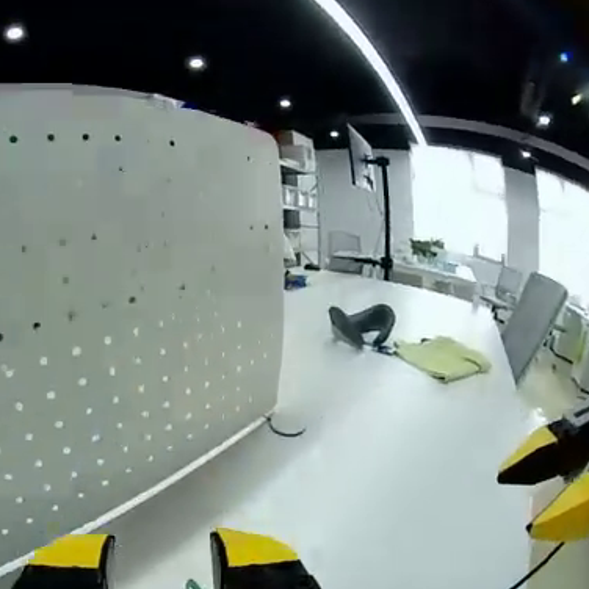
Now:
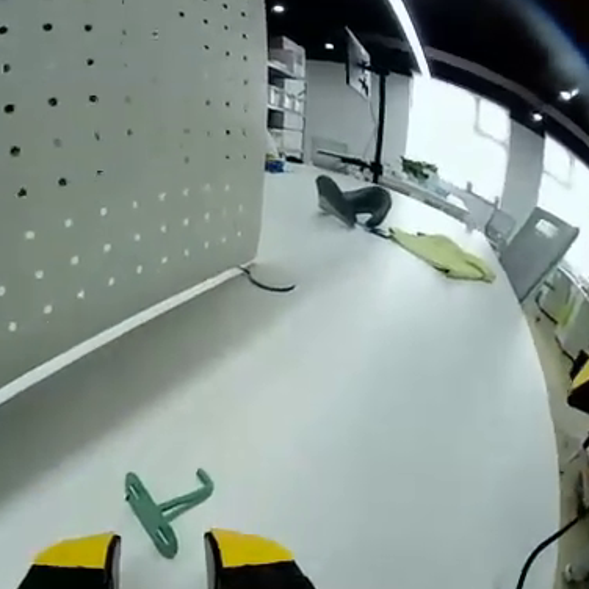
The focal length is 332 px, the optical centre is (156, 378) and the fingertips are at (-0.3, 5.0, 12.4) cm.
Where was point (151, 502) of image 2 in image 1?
out of view
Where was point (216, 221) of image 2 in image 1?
[241, 373]
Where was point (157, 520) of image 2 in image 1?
out of view
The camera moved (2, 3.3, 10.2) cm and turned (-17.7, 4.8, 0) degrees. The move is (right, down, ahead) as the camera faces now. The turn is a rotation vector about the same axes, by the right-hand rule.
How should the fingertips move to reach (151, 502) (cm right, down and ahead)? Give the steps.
Same point in image 1: out of view, so can't triangulate
Depth by eye: about 15.1 cm
Right of the camera: about -0.2 cm
Down from the camera: about 5.9 cm
Offset = (right, down, depth) - fingertips = (-0.2, 5.9, 15.1) - (-0.3, 5.0, 12.4) = (0.1, 0.9, 2.7) cm
Between the fingers? no
